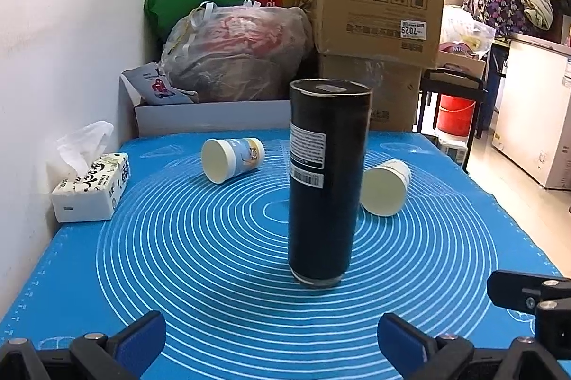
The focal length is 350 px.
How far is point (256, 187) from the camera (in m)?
0.535
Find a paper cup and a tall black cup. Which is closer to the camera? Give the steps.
Paper cup: pixel (384, 182), depth ≈ 44.4 cm
Tall black cup: pixel (329, 109), depth ≈ 24.9 cm
Comparison: 24.9 < 44.4
Answer: tall black cup
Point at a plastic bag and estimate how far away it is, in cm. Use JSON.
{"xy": [226, 54], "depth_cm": 73.1}
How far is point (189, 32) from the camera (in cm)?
74.9
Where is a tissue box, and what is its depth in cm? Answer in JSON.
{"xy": [92, 197], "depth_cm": 43.2}
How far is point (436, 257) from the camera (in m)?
0.395
